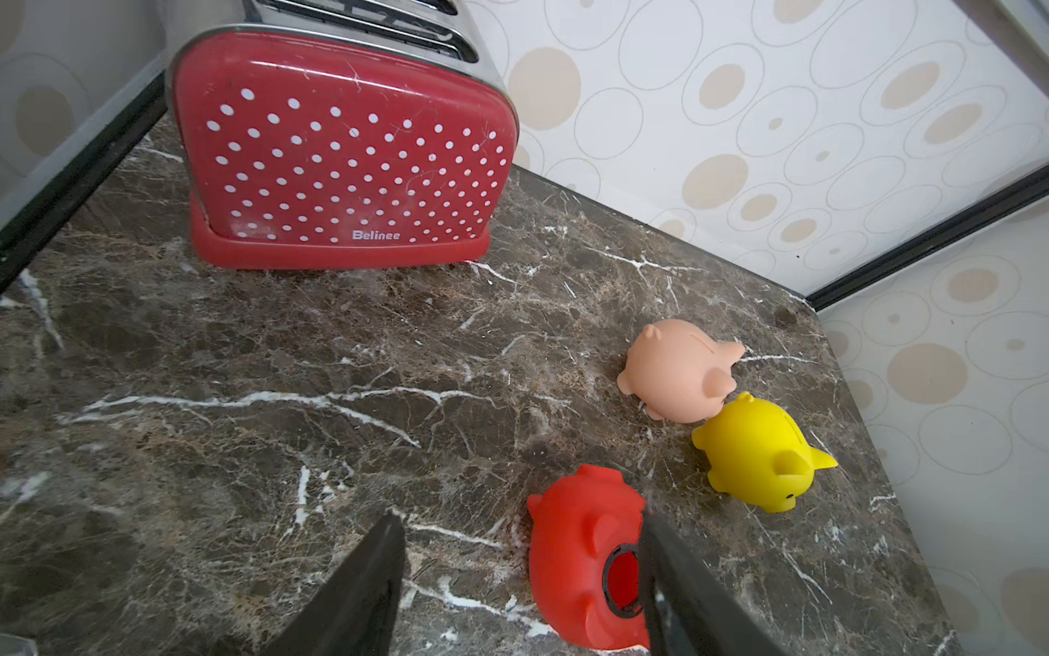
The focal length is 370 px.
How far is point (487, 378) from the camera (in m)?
0.393
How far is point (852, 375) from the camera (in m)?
0.767
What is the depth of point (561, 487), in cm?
30.0
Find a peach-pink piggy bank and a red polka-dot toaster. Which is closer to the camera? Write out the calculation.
Peach-pink piggy bank: at (679, 365), depth: about 39.9 cm
Red polka-dot toaster: at (347, 119), depth: about 25.1 cm
Compare the depths: 25.1 < 39.9
Answer: red polka-dot toaster
